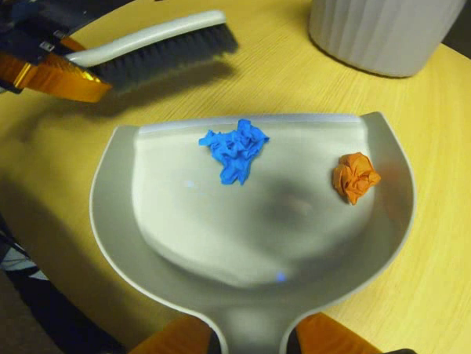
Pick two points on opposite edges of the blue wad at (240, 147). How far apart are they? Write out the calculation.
Actual span ≈ 4.0 cm
Edge pixels: (218, 161), (265, 134)
Span in the image = √((265 - 218)² + (161 - 134)²) = 54 px
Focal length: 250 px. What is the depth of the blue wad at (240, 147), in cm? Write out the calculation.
Distance = focal length · actual span / span in the image = 250 · 4.0 / 54 = 18.5 cm
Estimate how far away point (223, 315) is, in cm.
11.3
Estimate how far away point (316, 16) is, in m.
0.240
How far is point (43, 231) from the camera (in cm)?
19.6
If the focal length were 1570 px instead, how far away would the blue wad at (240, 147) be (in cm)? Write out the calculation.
Distance = focal length · actual span / span in the image = 1570 · 4.0 / 54 = 116.3 cm
